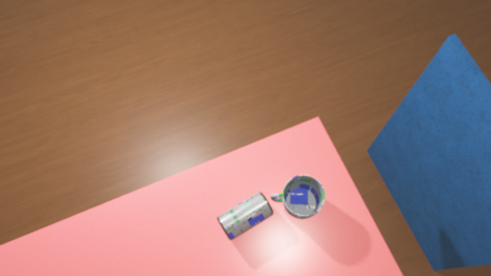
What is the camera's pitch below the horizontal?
67°.
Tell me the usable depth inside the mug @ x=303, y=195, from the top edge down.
7.8 cm.
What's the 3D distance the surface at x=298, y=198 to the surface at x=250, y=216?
14.3 cm.
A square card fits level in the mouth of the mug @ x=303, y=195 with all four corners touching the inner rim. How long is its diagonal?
9.4 cm.
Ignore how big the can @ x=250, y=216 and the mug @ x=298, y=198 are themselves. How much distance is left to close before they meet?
1.1 cm.
